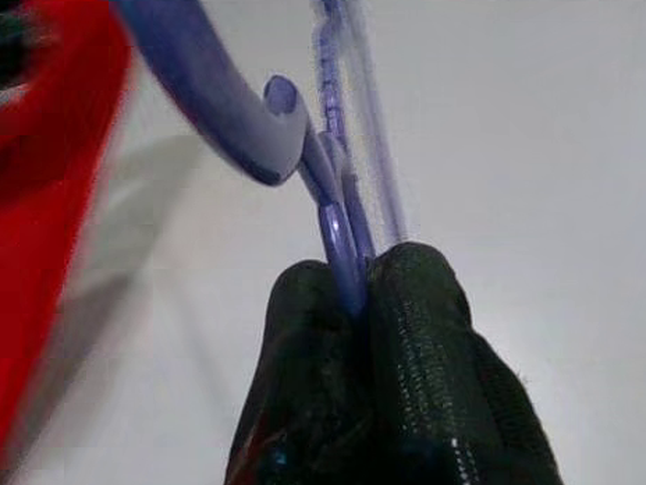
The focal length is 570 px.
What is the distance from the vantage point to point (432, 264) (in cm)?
8.1

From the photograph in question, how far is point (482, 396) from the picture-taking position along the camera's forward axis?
6.1cm

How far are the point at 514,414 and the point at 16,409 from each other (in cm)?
22.8

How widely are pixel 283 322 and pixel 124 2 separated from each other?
42 millimetres

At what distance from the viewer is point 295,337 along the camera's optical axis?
0.231 ft

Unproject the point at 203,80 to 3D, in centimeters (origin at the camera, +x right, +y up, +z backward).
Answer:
(-1.3, 1.7, -6.0)

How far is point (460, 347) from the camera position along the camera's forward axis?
6.6 cm

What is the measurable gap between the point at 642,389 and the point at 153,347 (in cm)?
21.0

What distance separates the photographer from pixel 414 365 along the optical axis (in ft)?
0.210

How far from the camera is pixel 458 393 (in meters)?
0.060

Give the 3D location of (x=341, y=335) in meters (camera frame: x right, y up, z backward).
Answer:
(0.002, -0.012, -0.074)

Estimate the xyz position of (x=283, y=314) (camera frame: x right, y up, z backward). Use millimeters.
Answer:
(-5, -10, -77)

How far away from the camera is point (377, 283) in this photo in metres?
0.080

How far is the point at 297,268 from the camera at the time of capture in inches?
3.42

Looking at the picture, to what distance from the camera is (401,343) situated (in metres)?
0.067
